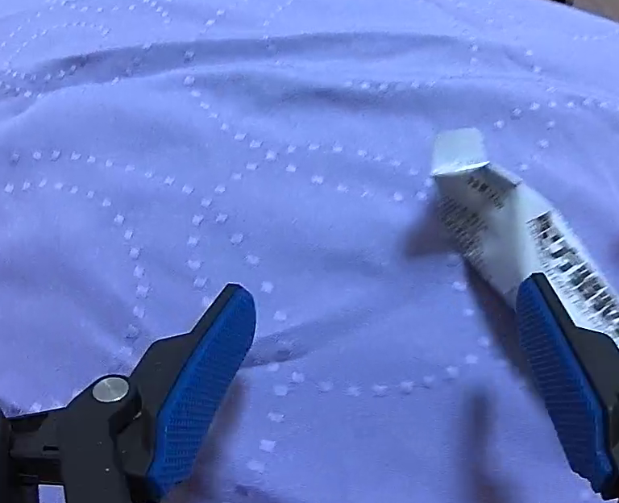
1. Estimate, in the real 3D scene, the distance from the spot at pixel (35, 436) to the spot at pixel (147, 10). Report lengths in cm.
about 21.5 centimetres
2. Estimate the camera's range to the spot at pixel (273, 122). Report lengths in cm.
about 18.5 centimetres
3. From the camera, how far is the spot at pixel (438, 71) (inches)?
about 7.8 inches
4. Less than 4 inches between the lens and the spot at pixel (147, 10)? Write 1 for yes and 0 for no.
0
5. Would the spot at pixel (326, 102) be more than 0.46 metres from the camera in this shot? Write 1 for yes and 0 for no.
0
